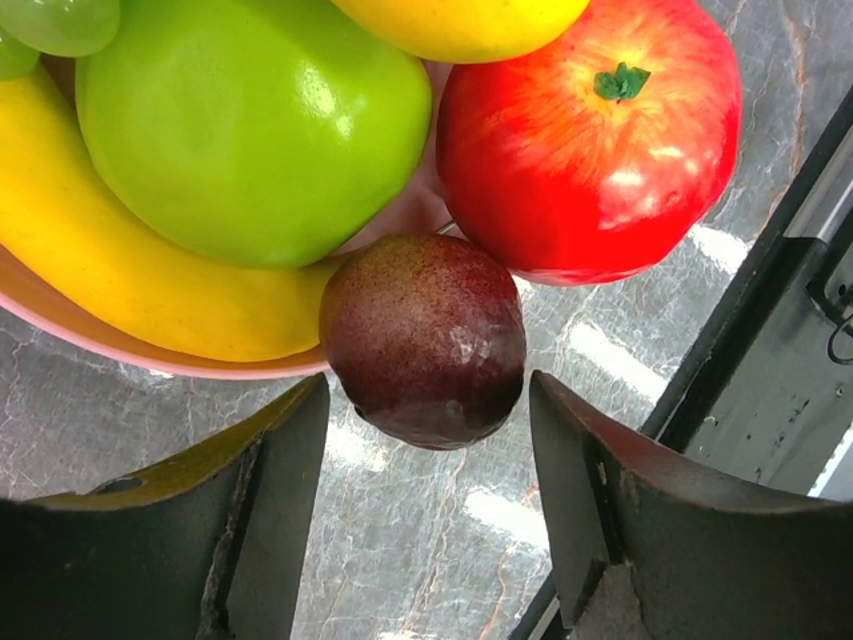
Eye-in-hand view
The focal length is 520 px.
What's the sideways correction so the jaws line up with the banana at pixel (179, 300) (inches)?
2.6 in to the left, approximately.
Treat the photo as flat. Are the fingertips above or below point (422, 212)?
In the photo, the fingertips are below point (422, 212).
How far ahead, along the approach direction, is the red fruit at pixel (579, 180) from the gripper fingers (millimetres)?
Close to 15 mm.
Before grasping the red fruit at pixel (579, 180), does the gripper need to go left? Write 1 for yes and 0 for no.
0
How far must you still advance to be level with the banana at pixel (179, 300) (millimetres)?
11 mm ahead.
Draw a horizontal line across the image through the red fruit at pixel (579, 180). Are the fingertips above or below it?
In the image, the fingertips are below the red fruit at pixel (579, 180).
